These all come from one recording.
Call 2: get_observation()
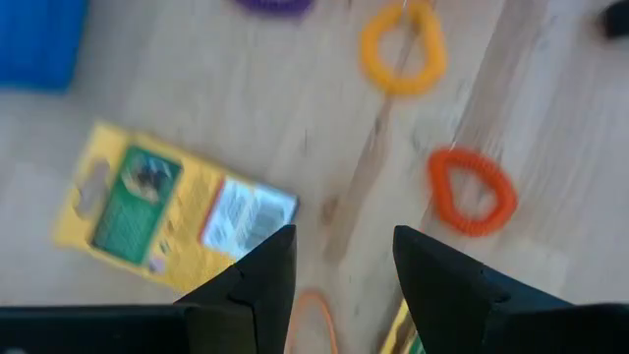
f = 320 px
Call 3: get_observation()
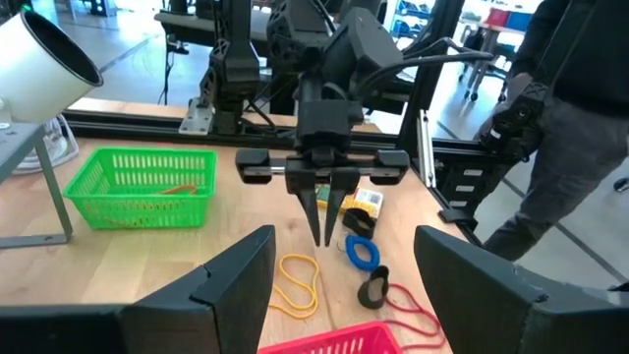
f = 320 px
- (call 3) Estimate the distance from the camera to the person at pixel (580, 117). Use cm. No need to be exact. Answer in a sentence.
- From the look of it, the person at pixel (580, 117) is 69 centimeters from the camera.
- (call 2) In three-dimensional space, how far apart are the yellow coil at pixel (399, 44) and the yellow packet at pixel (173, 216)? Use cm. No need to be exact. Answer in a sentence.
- The segment joining the yellow coil at pixel (399, 44) and the yellow packet at pixel (173, 216) has a length of 16 centimeters.
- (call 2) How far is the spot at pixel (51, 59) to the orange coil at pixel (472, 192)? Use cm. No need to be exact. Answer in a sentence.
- The segment joining the spot at pixel (51, 59) and the orange coil at pixel (472, 192) has a length of 24 centimeters.
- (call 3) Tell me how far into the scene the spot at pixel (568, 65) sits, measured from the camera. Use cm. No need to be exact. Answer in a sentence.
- The depth of the spot at pixel (568, 65) is 66 centimeters.
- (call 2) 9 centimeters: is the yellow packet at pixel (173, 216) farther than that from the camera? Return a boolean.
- true
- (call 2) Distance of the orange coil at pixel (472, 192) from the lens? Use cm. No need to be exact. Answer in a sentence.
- The distance from the camera to the orange coil at pixel (472, 192) is 19 centimeters.
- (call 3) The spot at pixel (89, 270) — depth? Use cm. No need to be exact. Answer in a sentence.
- The z-distance from the camera to the spot at pixel (89, 270) is 32 centimeters.
